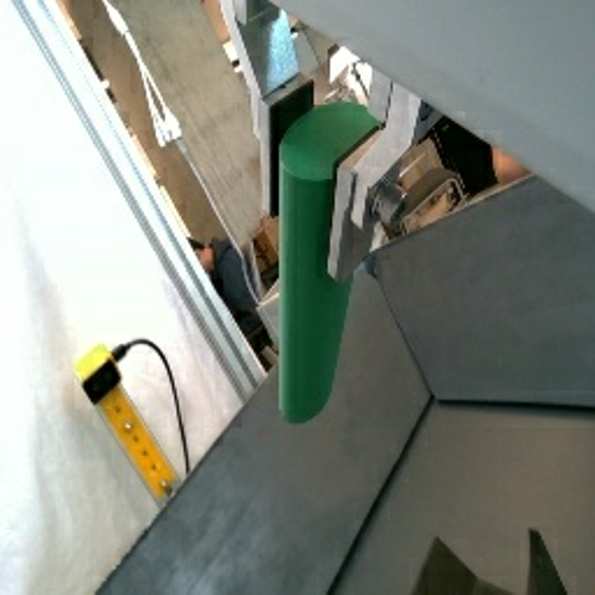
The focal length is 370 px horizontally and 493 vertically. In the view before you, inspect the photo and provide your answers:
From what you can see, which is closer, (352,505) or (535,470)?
(535,470)

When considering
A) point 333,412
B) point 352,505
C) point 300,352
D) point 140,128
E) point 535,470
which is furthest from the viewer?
point 140,128

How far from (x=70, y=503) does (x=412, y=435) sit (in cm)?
47.4

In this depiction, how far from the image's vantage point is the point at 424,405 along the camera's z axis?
0.53 meters

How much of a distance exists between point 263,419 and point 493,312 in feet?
1.07

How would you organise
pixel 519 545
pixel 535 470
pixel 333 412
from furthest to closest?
pixel 333 412 > pixel 535 470 > pixel 519 545

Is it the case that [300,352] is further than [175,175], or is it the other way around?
[175,175]

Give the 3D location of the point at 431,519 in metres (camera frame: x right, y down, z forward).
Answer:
(0.155, 0.182, 0.398)

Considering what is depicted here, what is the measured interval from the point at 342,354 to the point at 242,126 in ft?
9.76

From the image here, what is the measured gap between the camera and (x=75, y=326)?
518 mm

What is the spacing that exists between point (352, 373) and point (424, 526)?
201mm

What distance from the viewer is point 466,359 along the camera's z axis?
0.49 meters

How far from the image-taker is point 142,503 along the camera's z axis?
1.791ft

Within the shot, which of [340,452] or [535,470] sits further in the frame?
[340,452]

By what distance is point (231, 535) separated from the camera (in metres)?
0.44

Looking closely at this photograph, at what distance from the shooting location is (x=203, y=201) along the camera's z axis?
308.1 centimetres

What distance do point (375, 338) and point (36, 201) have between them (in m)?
0.53

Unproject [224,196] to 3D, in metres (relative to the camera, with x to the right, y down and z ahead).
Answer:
(-0.558, -0.656, 3.065)

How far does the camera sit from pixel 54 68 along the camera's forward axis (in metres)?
0.54

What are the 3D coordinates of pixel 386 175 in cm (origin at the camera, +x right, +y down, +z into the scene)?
(2.9, -2.8, 10.8)

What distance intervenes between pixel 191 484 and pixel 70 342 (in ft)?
0.76

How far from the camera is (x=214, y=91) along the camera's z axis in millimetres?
3145

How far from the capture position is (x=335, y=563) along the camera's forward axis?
42.1 cm
